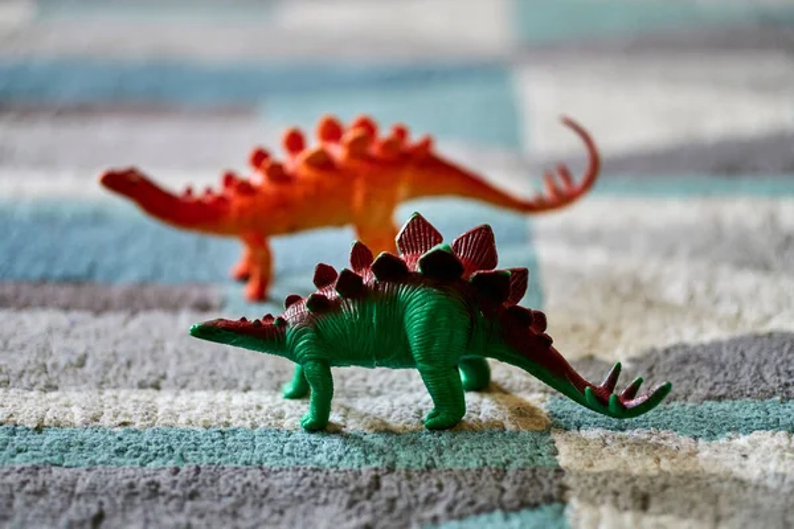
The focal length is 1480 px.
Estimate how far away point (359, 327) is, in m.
0.388
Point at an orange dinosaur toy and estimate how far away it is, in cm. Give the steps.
Location: (334, 192)
Edges: (107, 188), (596, 164)
Size in the image = √((596 - 107)² + (188 - 164)²) = 490 px
Actual size ≈ 15.4 cm
Depth = focal length × actual size / size in the image = 1480 × 15.4 / 490 = 46.5 cm
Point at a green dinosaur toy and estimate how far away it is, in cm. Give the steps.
Location: (421, 328)
Edges: (191, 328), (667, 384)
Size in the image = √((667 - 191)² + (384 - 328)²) = 479 px
Actual size ≈ 12.6 cm
Depth = focal length × actual size / size in the image = 1480 × 12.6 / 479 = 38.9 cm
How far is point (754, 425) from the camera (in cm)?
40.1
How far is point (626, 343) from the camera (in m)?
0.444
